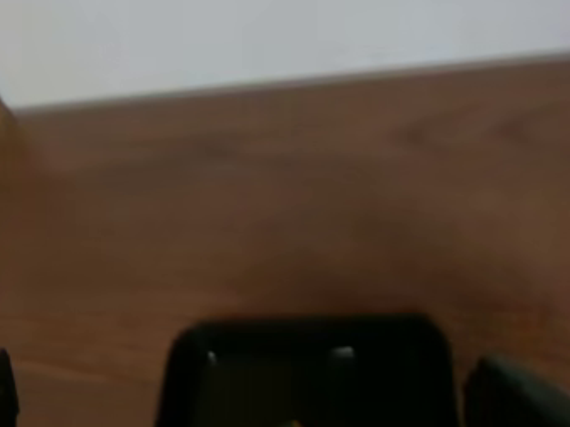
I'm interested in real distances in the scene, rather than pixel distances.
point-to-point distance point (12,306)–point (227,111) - 29.6 centimetres
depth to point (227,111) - 60.0 centimetres
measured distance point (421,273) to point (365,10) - 25.4 centimetres
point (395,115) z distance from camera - 54.1 centimetres
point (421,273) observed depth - 43.0 centimetres
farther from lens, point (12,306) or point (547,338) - Point (12,306)
